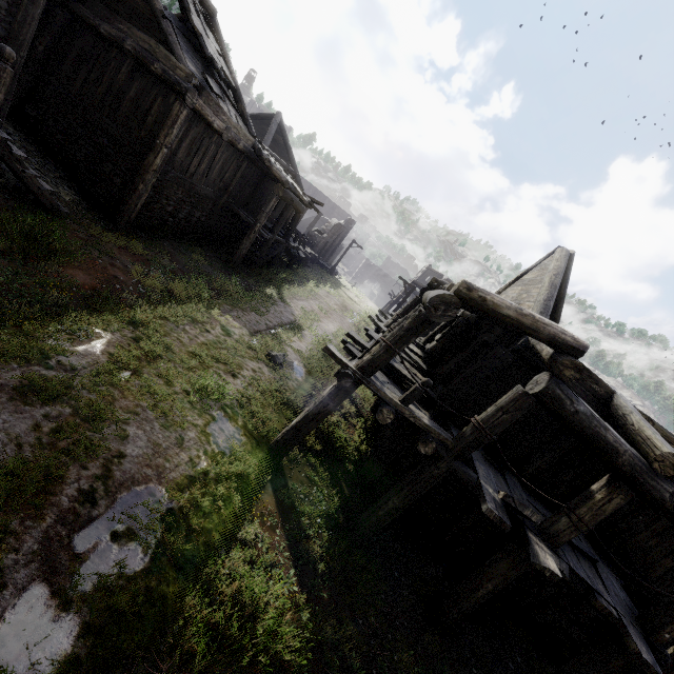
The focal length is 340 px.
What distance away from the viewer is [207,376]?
796 cm

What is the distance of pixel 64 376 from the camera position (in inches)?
211

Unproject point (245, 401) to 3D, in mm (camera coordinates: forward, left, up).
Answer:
(8062, 2179, -1550)

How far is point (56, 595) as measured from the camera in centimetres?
324

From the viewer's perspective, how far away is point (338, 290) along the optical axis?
106 ft

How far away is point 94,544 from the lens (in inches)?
148

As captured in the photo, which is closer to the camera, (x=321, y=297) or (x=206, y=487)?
(x=206, y=487)

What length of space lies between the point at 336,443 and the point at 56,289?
24.6 feet

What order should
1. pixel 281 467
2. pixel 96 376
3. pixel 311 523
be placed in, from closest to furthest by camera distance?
1. pixel 96 376
2. pixel 311 523
3. pixel 281 467

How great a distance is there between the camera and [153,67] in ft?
35.0

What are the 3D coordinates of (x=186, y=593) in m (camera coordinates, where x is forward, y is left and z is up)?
(4.02, 1.79, -3.06)

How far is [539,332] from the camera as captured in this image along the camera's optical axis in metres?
6.11

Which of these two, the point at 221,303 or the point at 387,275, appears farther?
the point at 387,275

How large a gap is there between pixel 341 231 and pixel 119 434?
36.1 m

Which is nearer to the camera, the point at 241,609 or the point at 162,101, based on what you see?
the point at 241,609

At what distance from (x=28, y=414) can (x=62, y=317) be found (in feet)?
9.25

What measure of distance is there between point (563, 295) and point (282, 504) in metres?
12.1

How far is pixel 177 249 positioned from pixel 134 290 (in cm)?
519

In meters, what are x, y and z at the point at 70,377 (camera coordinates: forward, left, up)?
(5.40, 4.28, -0.65)

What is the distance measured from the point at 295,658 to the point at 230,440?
338cm

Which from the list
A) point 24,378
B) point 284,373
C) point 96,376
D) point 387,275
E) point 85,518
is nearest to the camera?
point 85,518

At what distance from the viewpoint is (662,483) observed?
5695 mm

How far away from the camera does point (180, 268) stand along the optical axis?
12586 mm
